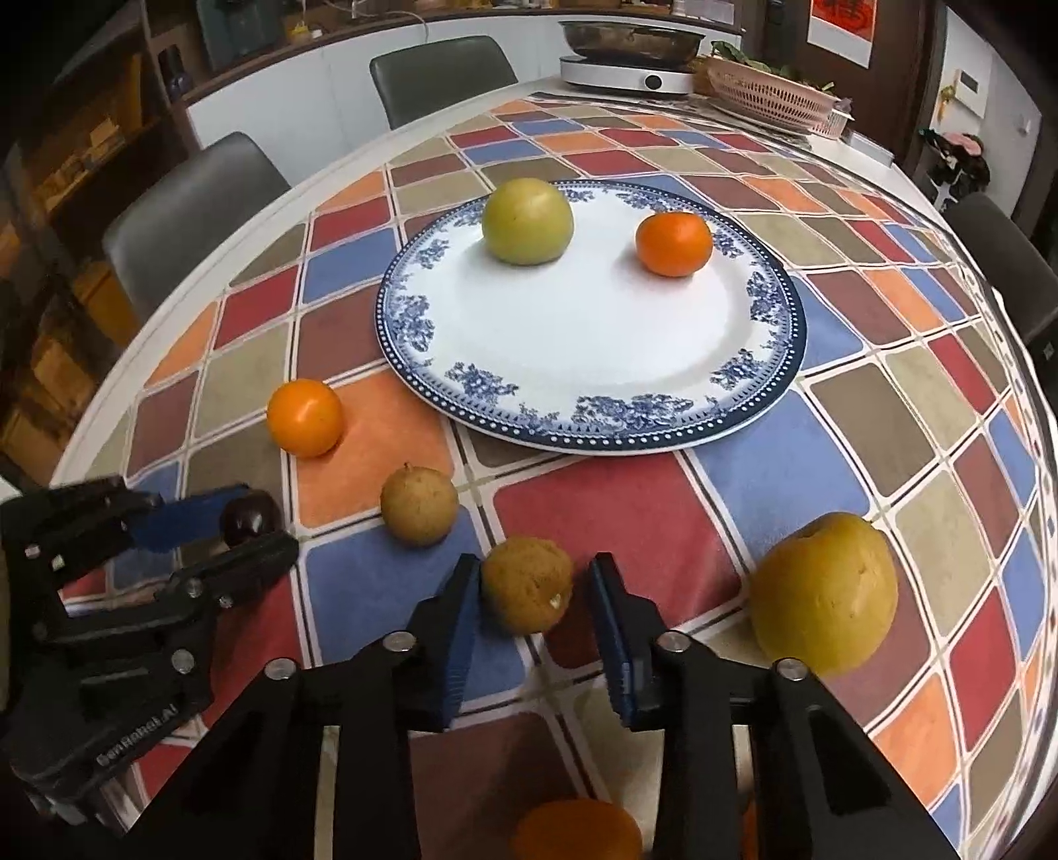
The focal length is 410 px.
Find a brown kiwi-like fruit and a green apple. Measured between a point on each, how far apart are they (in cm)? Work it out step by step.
Brown kiwi-like fruit: pixel (527, 590), depth ≈ 10.4 cm
Green apple: pixel (527, 221), depth ≈ 17.8 cm
Difference across the image ≈ 15.2 cm
Depth difference = 17.8 − 10.4 = 7.4 cm
Straight-line distance = √(difference across the image² + depth difference²) = √(15.2² + 7.4²) = 16.9 cm
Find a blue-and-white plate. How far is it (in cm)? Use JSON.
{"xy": [661, 423], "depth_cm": 13.9}
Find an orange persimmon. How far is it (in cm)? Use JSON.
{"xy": [305, 416], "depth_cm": 13.8}
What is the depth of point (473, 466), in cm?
15.0
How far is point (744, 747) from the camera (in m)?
0.094
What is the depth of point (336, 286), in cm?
21.8
